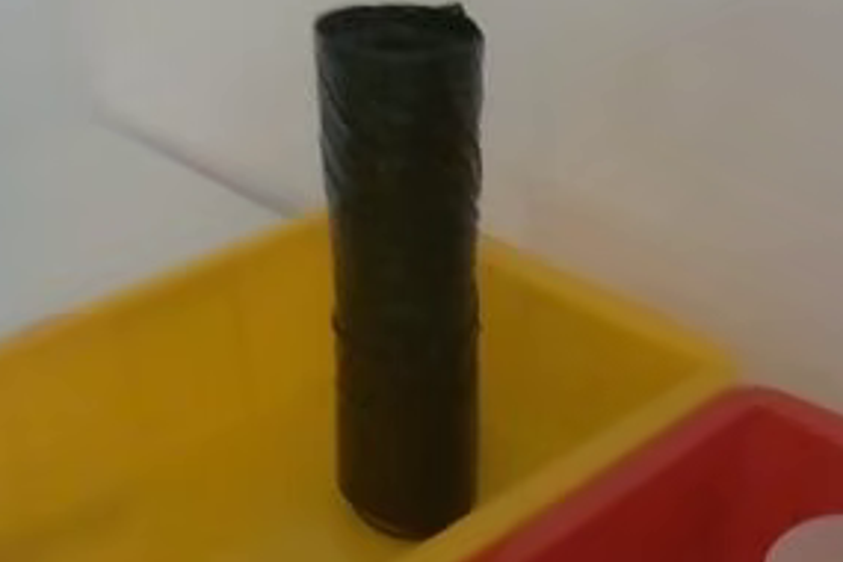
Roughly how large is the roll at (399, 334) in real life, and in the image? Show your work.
Real size ≈ 16.2 cm
Endpoints: (399, 7), (399, 536)
Apparent size = 536 − 7 = 529 px
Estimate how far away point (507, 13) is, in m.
0.43
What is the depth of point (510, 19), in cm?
42.6
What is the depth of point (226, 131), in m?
0.61
